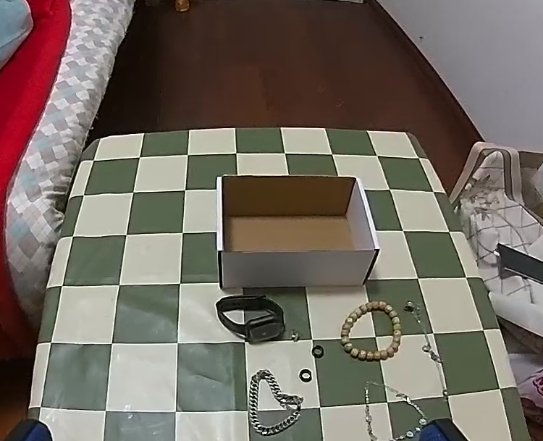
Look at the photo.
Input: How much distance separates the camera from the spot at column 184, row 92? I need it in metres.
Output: 1.585 m.
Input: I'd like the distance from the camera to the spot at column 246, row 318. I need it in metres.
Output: 0.491 m.
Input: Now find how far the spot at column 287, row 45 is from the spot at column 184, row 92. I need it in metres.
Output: 0.594 m.
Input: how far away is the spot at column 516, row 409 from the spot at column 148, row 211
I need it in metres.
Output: 0.538 m.
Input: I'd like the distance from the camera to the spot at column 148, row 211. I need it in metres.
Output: 0.591 m.
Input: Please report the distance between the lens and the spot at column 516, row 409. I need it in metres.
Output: 0.432 m.
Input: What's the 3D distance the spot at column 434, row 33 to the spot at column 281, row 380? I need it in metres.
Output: 1.704 m.
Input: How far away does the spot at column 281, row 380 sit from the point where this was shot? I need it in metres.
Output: 0.444 m.
